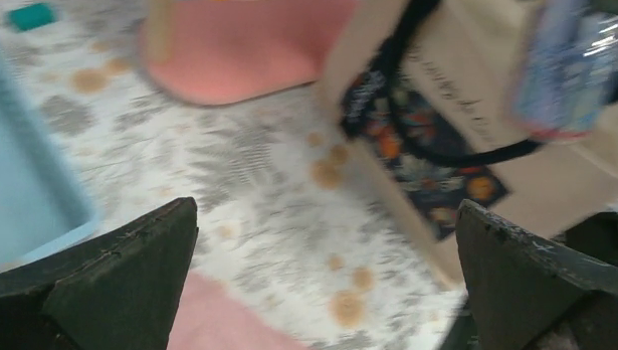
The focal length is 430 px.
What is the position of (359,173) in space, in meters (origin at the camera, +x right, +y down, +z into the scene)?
(0.069, -0.003, 0.587)

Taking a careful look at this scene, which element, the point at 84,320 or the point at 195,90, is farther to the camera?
the point at 195,90

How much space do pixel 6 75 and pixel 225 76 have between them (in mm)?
236

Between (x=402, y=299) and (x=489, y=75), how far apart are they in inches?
10.79

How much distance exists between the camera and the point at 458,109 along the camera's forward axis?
0.447m

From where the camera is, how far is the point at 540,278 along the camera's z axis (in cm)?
8.7

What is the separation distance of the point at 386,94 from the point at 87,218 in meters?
0.336

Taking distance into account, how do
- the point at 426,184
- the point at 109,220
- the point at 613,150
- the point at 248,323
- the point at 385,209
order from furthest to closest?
1. the point at 385,209
2. the point at 426,184
3. the point at 109,220
4. the point at 613,150
5. the point at 248,323

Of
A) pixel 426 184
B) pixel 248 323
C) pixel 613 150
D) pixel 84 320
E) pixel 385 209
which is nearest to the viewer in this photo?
pixel 84 320

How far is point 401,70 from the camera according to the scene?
0.486m

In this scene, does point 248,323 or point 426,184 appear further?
point 426,184

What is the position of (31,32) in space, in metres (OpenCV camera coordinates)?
(-0.345, -0.178, 0.542)

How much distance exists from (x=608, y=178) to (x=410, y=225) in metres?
0.244

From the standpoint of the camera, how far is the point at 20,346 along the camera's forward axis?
0.069m

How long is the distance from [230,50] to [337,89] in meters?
0.155

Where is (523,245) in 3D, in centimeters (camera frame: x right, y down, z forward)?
(5.0, 1.6, 9.8)

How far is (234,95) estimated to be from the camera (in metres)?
0.560

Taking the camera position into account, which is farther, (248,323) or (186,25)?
(186,25)

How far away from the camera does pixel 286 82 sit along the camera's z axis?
59.8 cm

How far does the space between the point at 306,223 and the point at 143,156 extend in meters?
0.206

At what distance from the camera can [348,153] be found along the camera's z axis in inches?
23.56

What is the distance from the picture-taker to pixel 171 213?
0.130 meters

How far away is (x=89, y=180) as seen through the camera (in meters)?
0.474
